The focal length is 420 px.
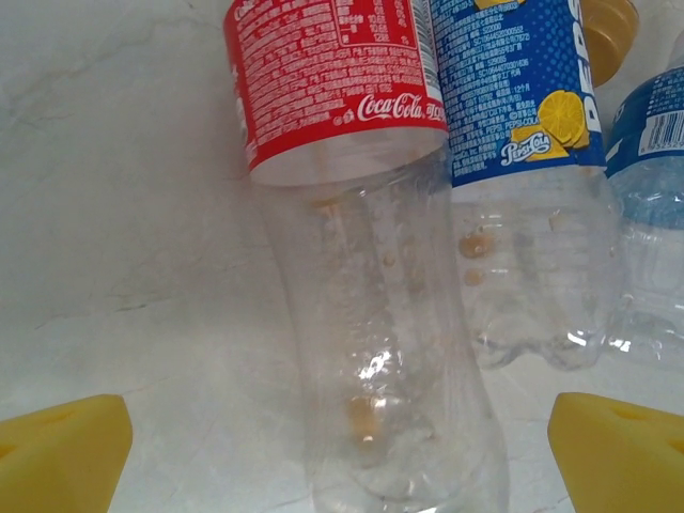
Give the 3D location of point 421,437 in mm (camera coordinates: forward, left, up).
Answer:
(170, -35, -73)

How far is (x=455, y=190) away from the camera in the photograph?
5.67 inches

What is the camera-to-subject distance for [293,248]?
6.21 inches

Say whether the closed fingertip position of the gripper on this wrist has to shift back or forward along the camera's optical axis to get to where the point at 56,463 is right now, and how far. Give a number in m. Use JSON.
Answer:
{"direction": "back", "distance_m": 0.024}

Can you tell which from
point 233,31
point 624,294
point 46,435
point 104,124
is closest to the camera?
point 46,435

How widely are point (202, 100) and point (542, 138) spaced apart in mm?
115

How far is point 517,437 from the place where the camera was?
18.5 cm

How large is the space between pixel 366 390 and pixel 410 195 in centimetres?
8.1

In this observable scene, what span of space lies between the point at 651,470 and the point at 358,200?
12.3 cm

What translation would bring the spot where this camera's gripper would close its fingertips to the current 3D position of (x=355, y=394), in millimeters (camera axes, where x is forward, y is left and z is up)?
(69, -7, -18)

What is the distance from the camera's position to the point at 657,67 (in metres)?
0.232

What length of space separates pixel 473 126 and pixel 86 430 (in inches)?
5.14

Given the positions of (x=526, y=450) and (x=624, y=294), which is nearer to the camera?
(x=526, y=450)

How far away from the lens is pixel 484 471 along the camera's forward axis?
0.586 feet

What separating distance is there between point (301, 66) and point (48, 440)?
96 millimetres

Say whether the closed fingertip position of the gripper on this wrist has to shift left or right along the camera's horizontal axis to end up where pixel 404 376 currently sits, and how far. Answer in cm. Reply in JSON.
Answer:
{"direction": "right", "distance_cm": 2.7}

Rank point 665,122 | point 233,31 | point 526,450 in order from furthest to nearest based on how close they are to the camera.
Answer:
1. point 526,450
2. point 665,122
3. point 233,31

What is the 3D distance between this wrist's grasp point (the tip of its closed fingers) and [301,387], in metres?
0.065

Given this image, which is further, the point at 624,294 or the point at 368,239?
the point at 624,294

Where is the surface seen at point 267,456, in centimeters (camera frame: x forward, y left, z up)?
(15.0, 2.4, -7.1)

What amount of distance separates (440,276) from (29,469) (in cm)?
14.8

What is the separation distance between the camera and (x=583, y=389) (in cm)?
20.0

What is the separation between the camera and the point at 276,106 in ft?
0.365

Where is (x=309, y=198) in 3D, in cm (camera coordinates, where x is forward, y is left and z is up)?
(16.1, 1.0, 2.3)

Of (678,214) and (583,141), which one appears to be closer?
(583,141)

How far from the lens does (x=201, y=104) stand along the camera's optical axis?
5.91 inches

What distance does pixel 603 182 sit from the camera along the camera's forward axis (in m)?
0.140
